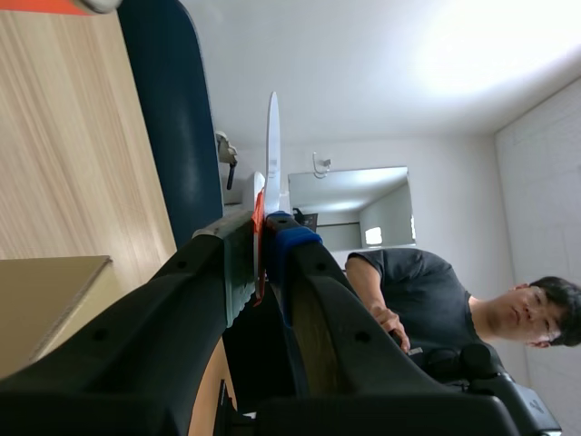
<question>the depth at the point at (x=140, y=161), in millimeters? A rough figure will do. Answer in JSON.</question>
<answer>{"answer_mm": 479}</answer>
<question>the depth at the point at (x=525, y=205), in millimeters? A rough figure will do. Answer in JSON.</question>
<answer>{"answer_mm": 2433}</answer>
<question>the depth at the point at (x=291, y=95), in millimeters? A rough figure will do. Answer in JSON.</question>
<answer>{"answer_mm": 1992}</answer>
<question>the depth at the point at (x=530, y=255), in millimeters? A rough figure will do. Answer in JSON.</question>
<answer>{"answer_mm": 2416}</answer>
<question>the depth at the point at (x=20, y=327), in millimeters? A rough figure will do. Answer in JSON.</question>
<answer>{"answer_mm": 142}</answer>
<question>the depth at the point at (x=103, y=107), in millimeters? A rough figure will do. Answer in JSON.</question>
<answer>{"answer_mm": 392}</answer>
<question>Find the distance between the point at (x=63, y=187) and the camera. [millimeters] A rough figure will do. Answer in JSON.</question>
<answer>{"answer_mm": 312}</answer>
